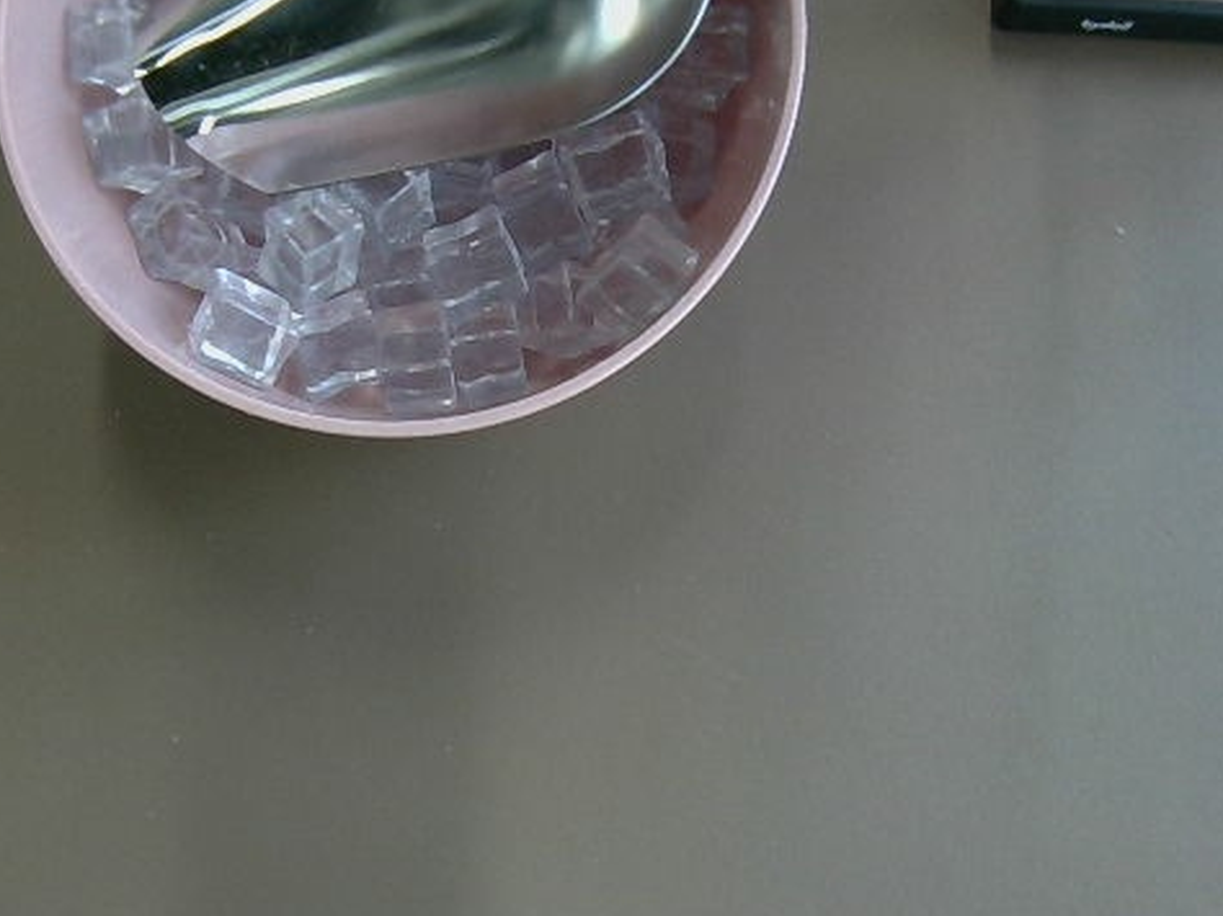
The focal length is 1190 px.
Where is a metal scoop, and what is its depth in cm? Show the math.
Location: (305, 68)
Endpoints: (138, 72), (659, 72)
Apparent span = 659 - 138 = 521 px
True span ~ 13.0 cm
Depth = focal length * true span / apparent span = 1190 * 13.0 / 521 = 29.7 cm
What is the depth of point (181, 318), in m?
0.318
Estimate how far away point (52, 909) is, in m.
0.372
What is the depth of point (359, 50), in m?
0.289
